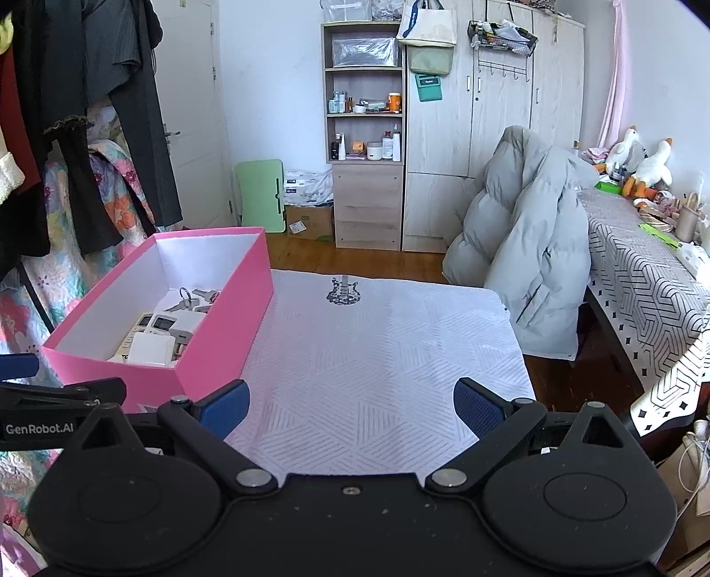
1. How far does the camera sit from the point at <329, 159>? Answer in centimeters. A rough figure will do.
It's about 193 cm away.
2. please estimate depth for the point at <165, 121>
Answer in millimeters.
It's 1426 mm away.
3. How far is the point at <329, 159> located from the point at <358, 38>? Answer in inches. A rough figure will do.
Estimated: 32 in.
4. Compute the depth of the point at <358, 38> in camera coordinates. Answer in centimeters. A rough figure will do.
Around 147 cm.
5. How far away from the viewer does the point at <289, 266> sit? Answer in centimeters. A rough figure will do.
208 cm.
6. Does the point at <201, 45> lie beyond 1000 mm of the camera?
Yes
